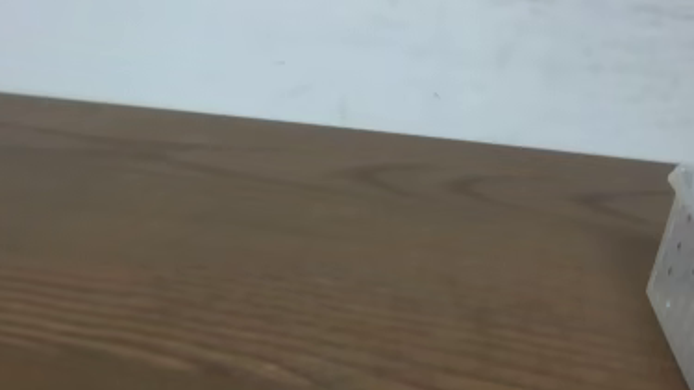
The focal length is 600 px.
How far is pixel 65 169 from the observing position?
1.643 feet

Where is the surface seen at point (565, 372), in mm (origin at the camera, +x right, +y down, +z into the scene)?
(124, 101, 333)

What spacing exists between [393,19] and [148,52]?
0.241m

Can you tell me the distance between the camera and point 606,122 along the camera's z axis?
584 mm

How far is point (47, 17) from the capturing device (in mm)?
597

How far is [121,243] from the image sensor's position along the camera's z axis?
1.359 feet

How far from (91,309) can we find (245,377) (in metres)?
0.109

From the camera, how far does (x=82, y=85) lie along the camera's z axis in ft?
2.066

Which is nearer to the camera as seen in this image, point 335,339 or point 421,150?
point 335,339

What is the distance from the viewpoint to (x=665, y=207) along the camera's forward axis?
1.699 feet

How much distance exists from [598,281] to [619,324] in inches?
1.79

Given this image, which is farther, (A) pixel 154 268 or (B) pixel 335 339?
(A) pixel 154 268

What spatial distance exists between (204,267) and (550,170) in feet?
1.107

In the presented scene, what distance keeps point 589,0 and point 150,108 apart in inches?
16.99

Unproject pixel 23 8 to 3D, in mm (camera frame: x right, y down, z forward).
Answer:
(-314, -180, 596)

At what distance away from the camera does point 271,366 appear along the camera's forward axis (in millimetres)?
321

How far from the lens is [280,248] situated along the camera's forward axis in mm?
422

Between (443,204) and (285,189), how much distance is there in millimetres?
130

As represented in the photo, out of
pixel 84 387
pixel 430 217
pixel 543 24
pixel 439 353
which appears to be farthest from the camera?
pixel 543 24

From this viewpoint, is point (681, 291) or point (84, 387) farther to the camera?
point (681, 291)

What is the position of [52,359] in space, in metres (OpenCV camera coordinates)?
(-0.157, 0.088, 0.314)

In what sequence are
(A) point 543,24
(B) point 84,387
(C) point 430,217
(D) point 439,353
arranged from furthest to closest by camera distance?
(A) point 543,24 > (C) point 430,217 > (D) point 439,353 > (B) point 84,387

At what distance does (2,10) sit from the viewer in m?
0.600
